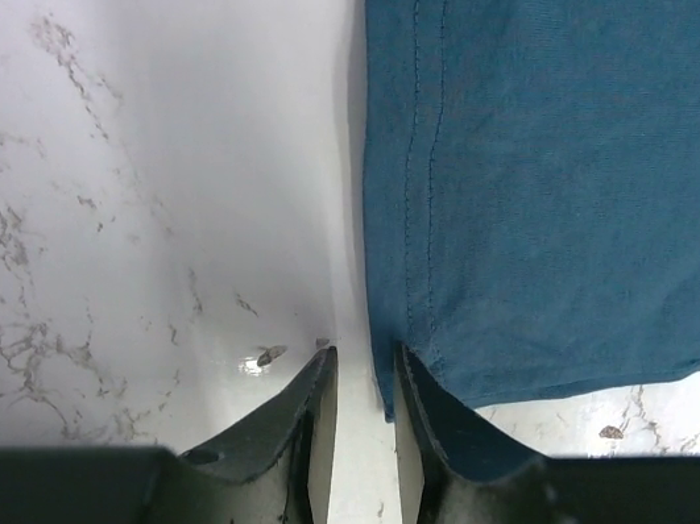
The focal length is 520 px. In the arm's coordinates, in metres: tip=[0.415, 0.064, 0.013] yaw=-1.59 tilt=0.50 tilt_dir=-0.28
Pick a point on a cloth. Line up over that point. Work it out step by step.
Cloth: at (574, 153)
Where the gripper would land: (361, 352)
Offset right in the picture ≈ 0.057 m
Offset up in the picture ≈ 0.056 m
Picture right, in the arm's axes = (cos(yaw), sin(yaw)) = (cos(-1.59), sin(-1.59)) = (-0.019, -1.000)
Picture up, in the arm's axes = (-sin(yaw), cos(yaw)) = (1.000, -0.019)
Move = offset right × picture right + offset up × picture up = 0.057 × (-0.019, -1.000) + 0.056 × (1.000, -0.019) = (0.055, -0.058) m
New position = tip + move = (0.415, 0.064) + (0.055, -0.058) = (0.470, 0.006) m
Distance to move = √(0.055² + (-0.058)²) = 0.080 m
Already lined up (within 0.02 m)? 0.080 ≥ 0.02, so no
